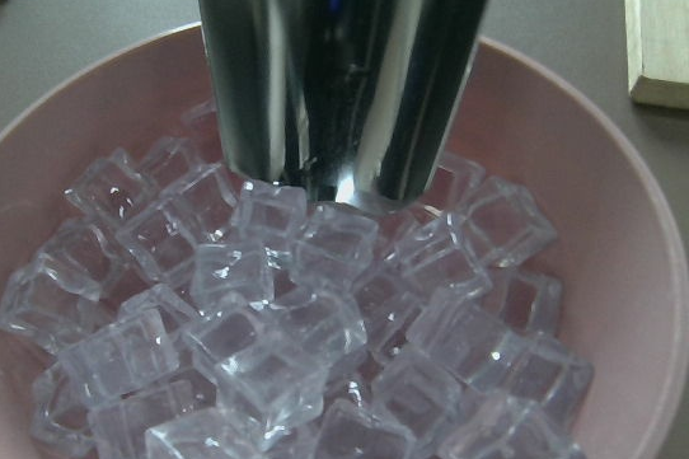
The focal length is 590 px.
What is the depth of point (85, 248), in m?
0.232
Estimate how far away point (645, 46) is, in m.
0.306
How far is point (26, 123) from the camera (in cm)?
21.9
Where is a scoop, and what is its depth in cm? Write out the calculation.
Location: (340, 79)
Opposite edges: (214, 92), (462, 92)
Size in the image = 462 - 214 = 248 px
True size ≈ 5.3 cm
Depth = focal length × true size / size in the image = 590 × 5.3 / 248 = 12.6 cm
